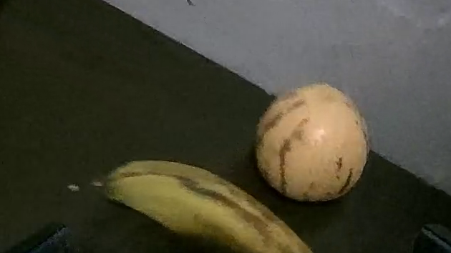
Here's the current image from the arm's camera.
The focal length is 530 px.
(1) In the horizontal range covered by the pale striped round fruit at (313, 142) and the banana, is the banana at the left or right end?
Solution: left
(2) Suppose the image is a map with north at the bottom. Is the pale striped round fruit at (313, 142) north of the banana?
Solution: no
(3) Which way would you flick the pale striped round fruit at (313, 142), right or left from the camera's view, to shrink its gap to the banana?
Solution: left
